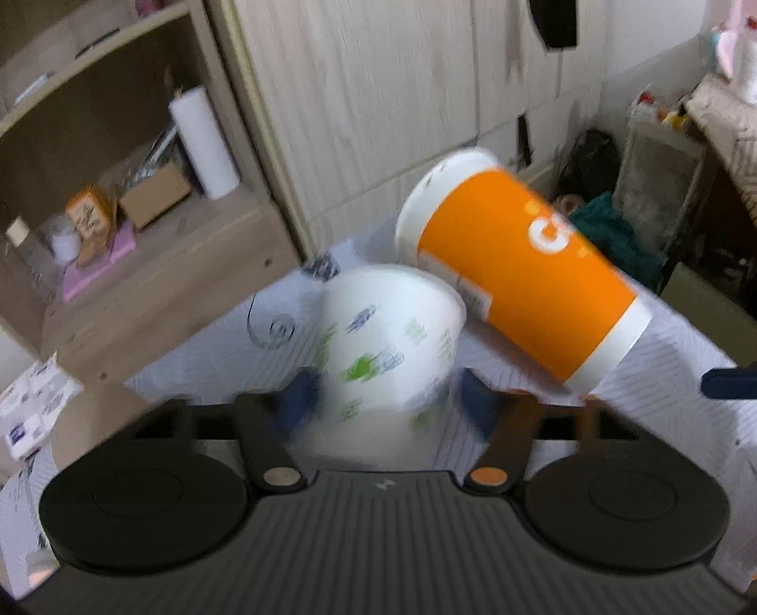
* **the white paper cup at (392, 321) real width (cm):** 5.6
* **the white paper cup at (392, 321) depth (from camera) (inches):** 5.5
